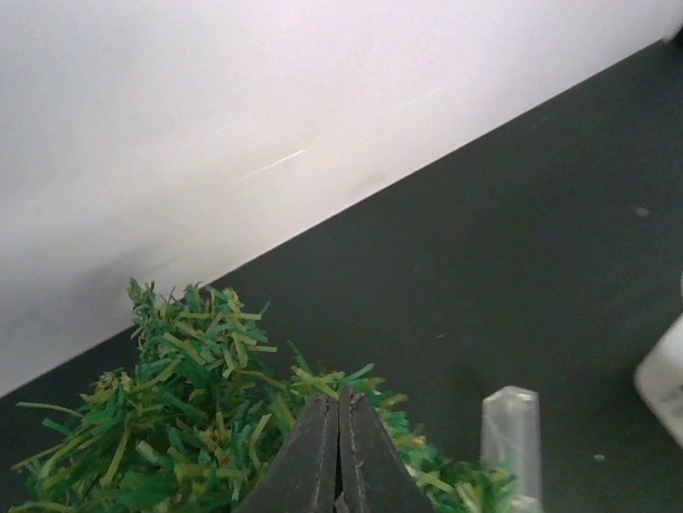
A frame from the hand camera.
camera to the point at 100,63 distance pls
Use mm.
141 mm.
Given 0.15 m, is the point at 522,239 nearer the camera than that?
No.
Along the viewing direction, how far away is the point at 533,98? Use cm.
40.9 cm.
